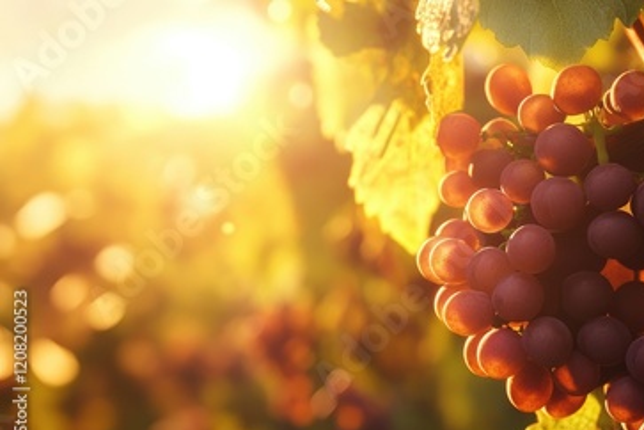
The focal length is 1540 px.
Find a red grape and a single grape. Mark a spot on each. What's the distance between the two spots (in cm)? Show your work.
Red grape: at (577, 89), depth ≈ 45.5 cm
Single grape: at (563, 150), depth ≈ 43.8 cm
Difference across the image ≈ 2.0 cm
Depth difference = 45.5 - 43.8 = 1.7 cm
Distance = √(difference across the image² + depth difference²) = √(2.0² + 1.7²) = 2.6 cm
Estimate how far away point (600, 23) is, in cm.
45.0
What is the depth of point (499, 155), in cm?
46.5
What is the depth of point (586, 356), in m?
0.44
